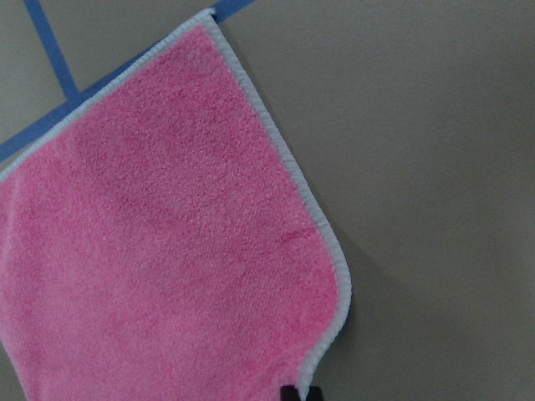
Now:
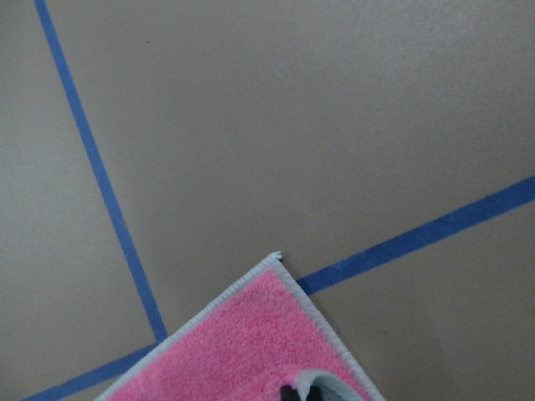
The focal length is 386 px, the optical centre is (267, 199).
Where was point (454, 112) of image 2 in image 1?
out of view
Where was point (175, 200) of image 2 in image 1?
out of view
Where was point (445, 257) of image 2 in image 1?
out of view
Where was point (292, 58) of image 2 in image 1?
out of view
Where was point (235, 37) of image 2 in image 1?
out of view
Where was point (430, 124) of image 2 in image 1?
out of view
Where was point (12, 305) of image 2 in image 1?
out of view
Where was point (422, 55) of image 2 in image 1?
out of view
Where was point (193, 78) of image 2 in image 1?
out of view
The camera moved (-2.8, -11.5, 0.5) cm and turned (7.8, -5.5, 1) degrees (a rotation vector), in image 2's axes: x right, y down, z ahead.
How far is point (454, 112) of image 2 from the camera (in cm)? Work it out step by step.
Match in image 1: out of view, so can't triangulate
Depth by eye ≈ 19.1 cm
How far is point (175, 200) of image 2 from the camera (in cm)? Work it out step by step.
Match in image 1: out of view, so can't triangulate
Depth by eye ≈ 24.9 cm
